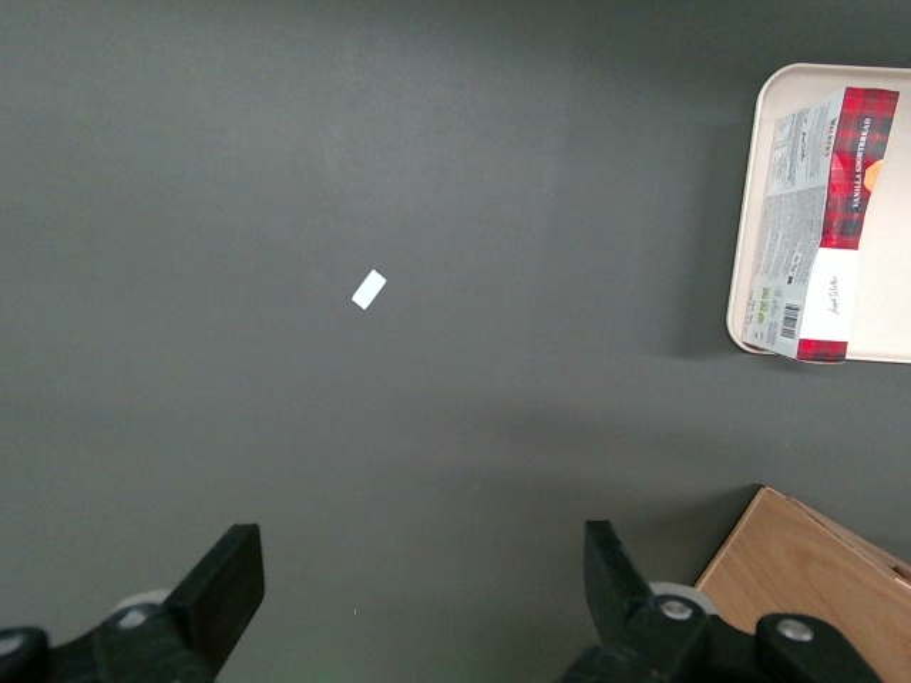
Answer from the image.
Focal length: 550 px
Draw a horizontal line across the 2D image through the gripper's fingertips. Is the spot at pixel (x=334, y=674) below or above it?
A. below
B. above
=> A
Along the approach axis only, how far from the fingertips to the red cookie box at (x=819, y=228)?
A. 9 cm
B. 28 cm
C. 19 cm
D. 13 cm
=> B
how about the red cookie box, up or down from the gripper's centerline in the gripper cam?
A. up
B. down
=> A
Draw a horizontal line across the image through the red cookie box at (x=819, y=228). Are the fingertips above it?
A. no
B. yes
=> A
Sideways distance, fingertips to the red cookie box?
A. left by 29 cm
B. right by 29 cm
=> B
